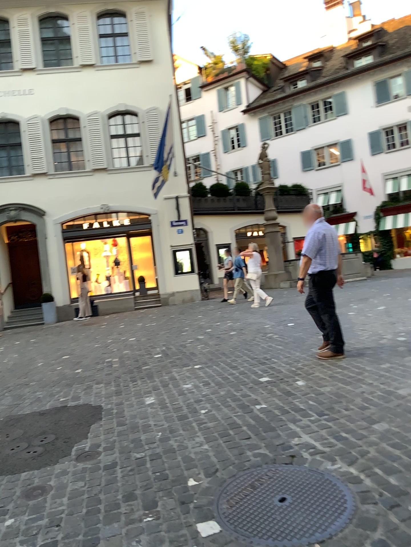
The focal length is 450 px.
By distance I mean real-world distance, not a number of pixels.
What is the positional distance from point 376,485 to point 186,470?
3.53 ft

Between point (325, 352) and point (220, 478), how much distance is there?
2449 mm

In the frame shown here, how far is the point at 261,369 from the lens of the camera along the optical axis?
470 cm

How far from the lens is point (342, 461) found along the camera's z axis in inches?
104

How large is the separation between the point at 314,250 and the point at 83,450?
287 cm

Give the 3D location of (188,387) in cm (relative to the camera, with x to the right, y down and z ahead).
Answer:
(-16, 116, 440)

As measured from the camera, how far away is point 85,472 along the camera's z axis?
113 inches

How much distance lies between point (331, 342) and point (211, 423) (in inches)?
72.3

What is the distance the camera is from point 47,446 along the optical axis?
132 inches

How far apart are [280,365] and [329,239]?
1.41 metres

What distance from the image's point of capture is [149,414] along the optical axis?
374 centimetres

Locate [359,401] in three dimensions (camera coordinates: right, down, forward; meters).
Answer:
(1.19, 1.03, 3.48)

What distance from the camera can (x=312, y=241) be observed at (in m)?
4.66

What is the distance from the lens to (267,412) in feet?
11.5

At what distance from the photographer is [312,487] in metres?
2.43

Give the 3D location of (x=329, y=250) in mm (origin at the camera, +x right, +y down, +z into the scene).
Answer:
(1288, -181, 4672)

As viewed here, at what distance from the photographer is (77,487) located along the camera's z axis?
270cm
